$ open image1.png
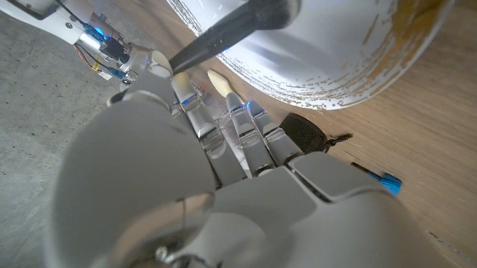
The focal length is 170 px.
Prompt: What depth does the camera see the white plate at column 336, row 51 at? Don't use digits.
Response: One hundred thirteen millimetres

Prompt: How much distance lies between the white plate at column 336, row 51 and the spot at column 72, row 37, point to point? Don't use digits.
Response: Three hundred eighty-two millimetres

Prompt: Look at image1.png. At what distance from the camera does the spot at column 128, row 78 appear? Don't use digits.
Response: Three hundred sixty-two millimetres

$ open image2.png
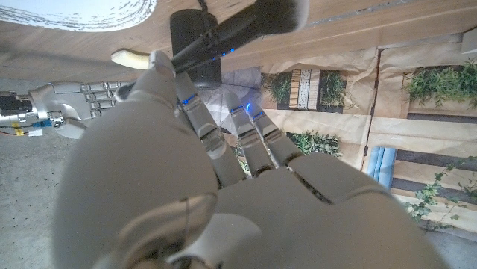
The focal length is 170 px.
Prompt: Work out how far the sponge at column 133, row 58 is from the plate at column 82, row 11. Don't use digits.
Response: One hundred seventy-nine millimetres

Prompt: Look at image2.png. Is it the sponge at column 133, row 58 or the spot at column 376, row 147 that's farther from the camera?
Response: The spot at column 376, row 147

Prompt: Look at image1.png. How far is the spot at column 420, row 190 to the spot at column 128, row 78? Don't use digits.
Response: Five hundred twelve millimetres

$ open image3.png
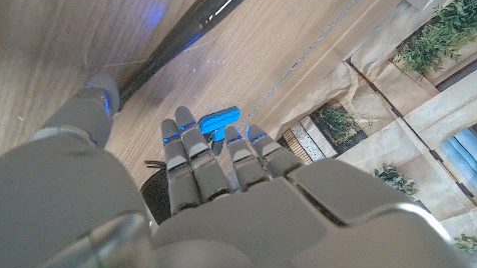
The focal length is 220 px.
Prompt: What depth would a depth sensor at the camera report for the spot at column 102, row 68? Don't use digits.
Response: One hundred thirty-five millimetres

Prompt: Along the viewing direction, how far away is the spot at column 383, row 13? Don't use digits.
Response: Five hundred thirteen millimetres

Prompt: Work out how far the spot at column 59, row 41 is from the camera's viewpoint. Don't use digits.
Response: One hundred seven millimetres

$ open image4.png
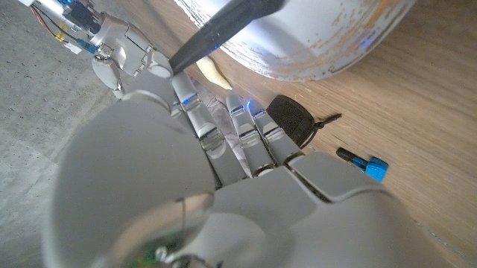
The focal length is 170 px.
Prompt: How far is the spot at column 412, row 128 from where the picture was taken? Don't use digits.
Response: One hundred thirty-five millimetres

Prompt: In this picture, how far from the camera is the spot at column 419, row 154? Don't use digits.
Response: One hundred fifty-four millimetres

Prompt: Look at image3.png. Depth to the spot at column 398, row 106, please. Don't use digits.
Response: Five hundred forty millimetres

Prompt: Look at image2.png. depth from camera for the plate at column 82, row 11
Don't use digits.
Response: Two hundred twenty-five millimetres

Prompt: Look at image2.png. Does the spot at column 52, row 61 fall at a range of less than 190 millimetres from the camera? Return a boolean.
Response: False

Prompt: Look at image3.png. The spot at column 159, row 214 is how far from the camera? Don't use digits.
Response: Three hundred eleven millimetres

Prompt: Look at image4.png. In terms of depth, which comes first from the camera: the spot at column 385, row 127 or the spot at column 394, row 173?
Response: The spot at column 385, row 127

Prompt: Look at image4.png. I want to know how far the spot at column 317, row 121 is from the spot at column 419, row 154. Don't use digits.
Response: One hundred ten millimetres

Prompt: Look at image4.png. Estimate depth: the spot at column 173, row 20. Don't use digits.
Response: Three hundred forty-nine millimetres

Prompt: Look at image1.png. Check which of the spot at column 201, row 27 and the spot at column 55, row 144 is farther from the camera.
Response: The spot at column 55, row 144

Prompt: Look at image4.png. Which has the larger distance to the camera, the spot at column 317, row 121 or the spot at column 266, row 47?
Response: The spot at column 317, row 121

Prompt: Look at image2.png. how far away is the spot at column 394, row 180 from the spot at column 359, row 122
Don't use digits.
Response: One hundred eighty-four millimetres

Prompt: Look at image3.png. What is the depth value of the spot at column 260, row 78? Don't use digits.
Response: Three hundred twenty-one millimetres

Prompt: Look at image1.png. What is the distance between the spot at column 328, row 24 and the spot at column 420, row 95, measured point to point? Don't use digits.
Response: Seventy millimetres

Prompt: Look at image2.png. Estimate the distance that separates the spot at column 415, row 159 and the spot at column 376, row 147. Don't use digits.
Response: Ninety-two millimetres

